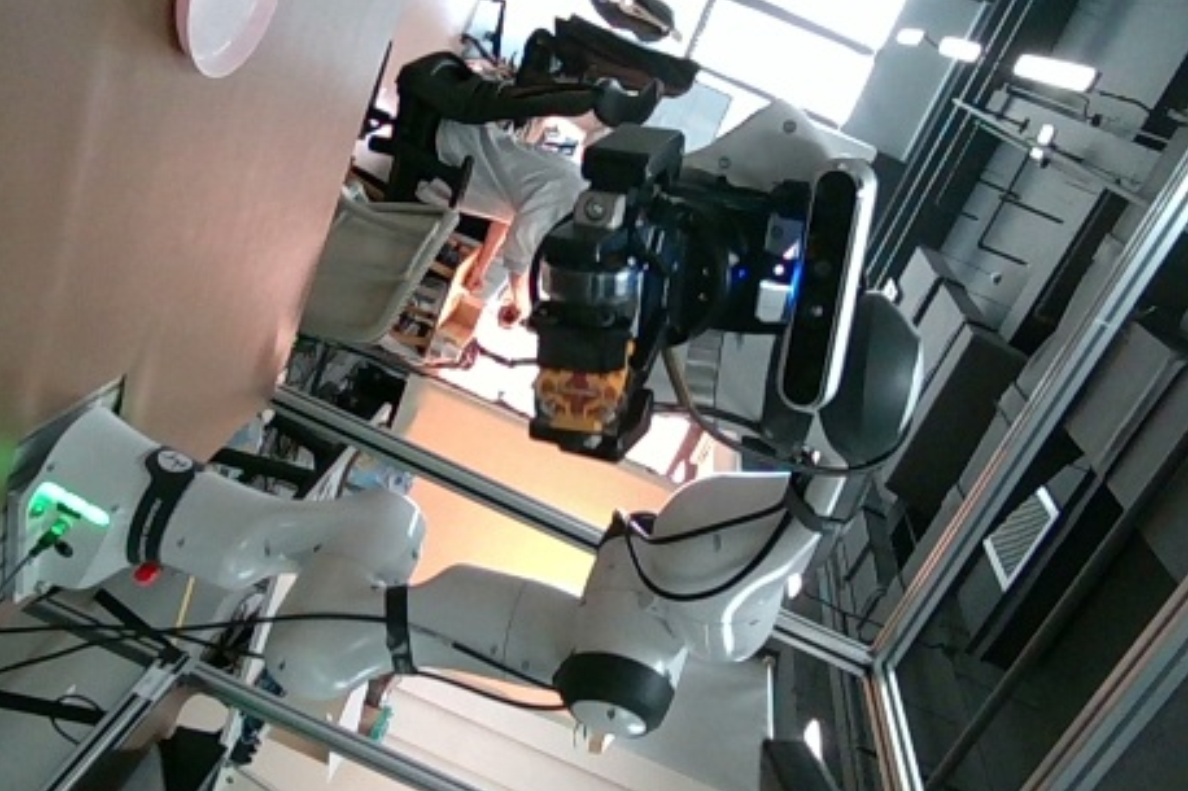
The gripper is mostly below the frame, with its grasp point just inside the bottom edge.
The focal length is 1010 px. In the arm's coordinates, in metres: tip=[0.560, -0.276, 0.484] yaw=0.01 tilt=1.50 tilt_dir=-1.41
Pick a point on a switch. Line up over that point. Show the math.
Switch: pixel (582, 382)
Going straight down, the gripper lands: left of the picture
Error right in the picture ~ 0.090 m
Error up in the picture ~ -0.289 m
Picture right, in the arm's axes = (cos(yaw), sin(yaw)) = (cos(0.01), sin(0.01)) = (1.000, 0.010)
Picture up, in the arm's axes = (-sin(yaw), cos(yaw)) = (-0.010, 1.000)
Move = error right * picture right + error up * picture up = 0.090 * (1.000, 0.010) + (-0.289) * (-0.010, 1.000) = (0.093, -0.288) m
Goal = tip + move = (0.560, -0.276) + (0.093, -0.288) = (0.653, -0.564) m
Length of the move = sqrt(0.093**2 + (-0.288)**2) = 0.303 m
Lined up before the move (within 0.02 m)? 0.303 >= 0.02, so no
